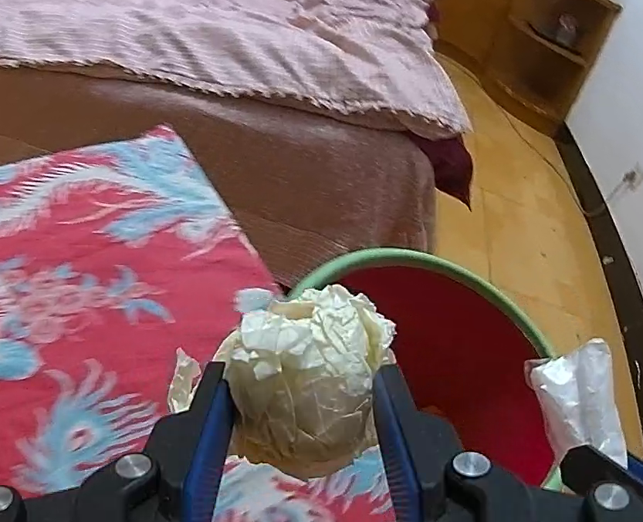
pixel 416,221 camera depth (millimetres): 786
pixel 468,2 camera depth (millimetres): 2404
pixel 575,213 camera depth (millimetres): 1712
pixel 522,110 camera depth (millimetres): 2234
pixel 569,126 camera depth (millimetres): 2053
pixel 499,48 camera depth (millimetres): 2319
